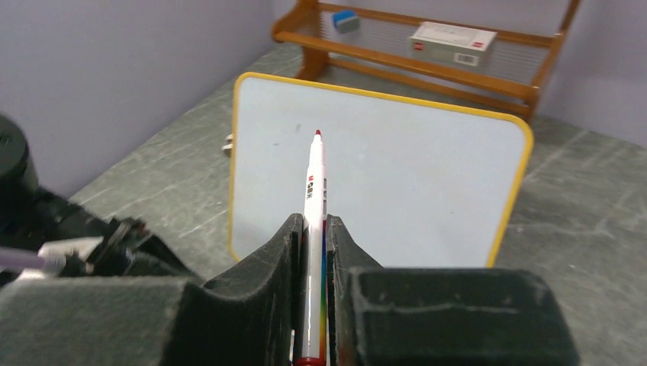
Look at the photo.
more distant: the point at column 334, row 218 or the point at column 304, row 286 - The point at column 334, row 218
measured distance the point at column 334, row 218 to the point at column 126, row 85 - 77.2 cm
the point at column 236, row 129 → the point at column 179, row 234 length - 26.4 cm
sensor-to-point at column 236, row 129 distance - 44.8 cm
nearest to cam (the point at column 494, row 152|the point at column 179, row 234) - The point at column 494, row 152
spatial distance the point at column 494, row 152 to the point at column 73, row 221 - 37.0 cm
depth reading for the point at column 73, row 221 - 26.5 cm
